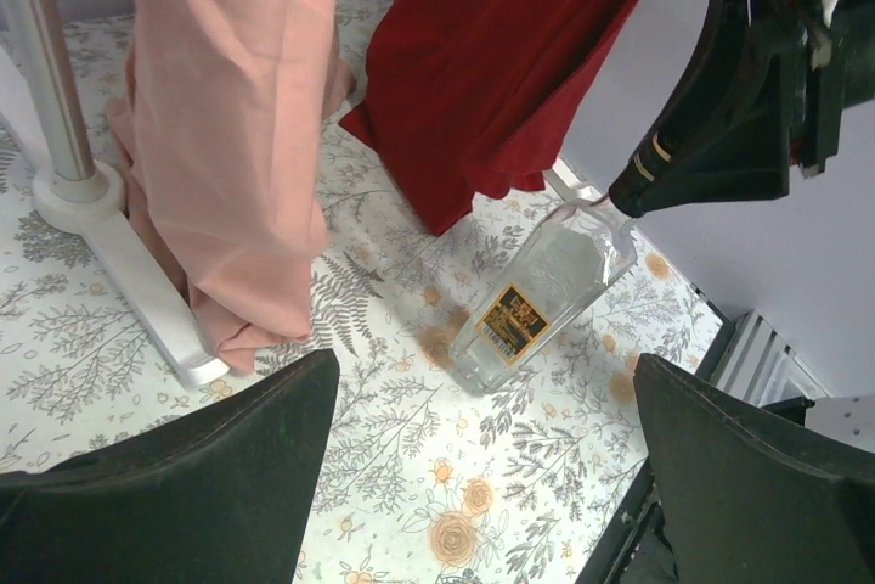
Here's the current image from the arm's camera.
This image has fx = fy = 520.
How far forward is the black-and-gold label, measured from the fingertips along where the gripper points? (in centimetres)
Looks like 17.6 cm.

Give the lateral move that would center the gripper on the bottle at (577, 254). (in centimetres)
It comes to 5.9 cm right.

My fingers vs the black-and-gold label: how far apart, left to right? (in centimetres)
Maybe 1.6 cm right.

Tell me whether the jaws would still fall short of the bottle once pushed 10 cm along their axis. Reply YES or NO.
YES

